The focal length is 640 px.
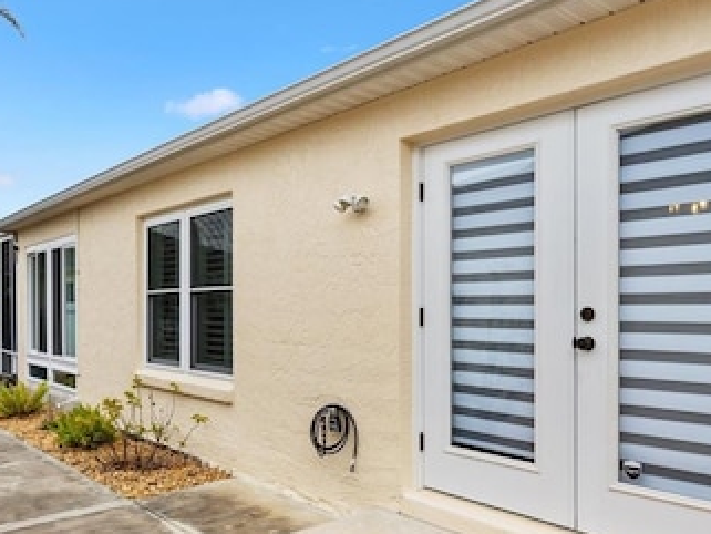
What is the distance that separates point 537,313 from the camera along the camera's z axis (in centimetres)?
360

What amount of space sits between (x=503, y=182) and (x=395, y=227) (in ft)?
2.42

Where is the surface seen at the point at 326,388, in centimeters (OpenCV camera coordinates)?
(-23, 91, 467)

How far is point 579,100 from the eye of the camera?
11.6 feet

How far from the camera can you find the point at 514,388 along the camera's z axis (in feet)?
12.2

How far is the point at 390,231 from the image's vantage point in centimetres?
425

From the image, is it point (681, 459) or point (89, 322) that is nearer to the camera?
point (681, 459)

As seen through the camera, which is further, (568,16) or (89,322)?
(89,322)

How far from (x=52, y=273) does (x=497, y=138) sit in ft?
25.5

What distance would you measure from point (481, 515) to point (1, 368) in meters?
11.5

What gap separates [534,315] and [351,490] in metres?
1.82

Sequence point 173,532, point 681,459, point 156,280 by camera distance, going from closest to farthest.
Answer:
point 681,459
point 173,532
point 156,280

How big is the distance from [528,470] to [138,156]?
4.68 m

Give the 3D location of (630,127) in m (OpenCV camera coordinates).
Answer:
(1.33, -0.67, 3.38)

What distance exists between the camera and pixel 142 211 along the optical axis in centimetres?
682

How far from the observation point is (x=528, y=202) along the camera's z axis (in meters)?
3.74

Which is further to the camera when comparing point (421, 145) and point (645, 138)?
point (421, 145)

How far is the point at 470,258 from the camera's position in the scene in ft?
13.1

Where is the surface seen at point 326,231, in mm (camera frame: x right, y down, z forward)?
(-232, -249, 4715)

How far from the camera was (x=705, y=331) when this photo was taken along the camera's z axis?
3076 mm

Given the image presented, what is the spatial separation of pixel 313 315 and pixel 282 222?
825mm

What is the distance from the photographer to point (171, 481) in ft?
17.2

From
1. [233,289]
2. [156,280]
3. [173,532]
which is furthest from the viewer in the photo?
[156,280]
